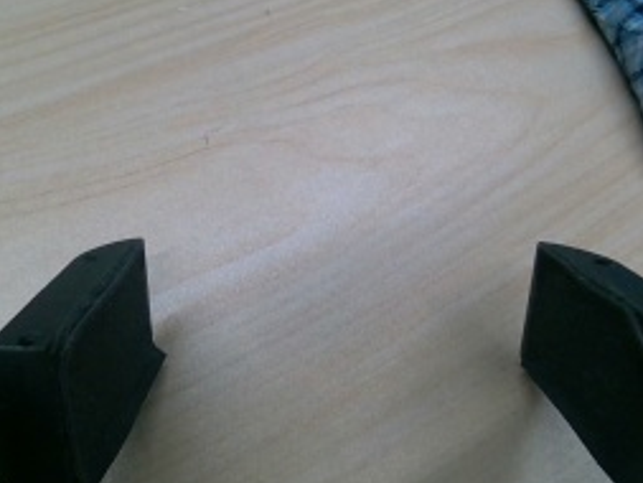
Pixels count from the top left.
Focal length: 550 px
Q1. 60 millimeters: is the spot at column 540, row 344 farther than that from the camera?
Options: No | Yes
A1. Yes

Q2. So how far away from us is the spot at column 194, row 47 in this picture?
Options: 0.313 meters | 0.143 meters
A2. 0.143 meters

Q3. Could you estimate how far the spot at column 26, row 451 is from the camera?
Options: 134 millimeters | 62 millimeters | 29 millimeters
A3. 62 millimeters

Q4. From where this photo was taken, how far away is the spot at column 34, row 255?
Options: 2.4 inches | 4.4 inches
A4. 4.4 inches

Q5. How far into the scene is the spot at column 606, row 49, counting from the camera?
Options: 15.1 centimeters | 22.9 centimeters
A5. 15.1 centimeters

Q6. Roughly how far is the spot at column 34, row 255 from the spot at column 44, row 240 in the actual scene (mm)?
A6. 4 millimeters

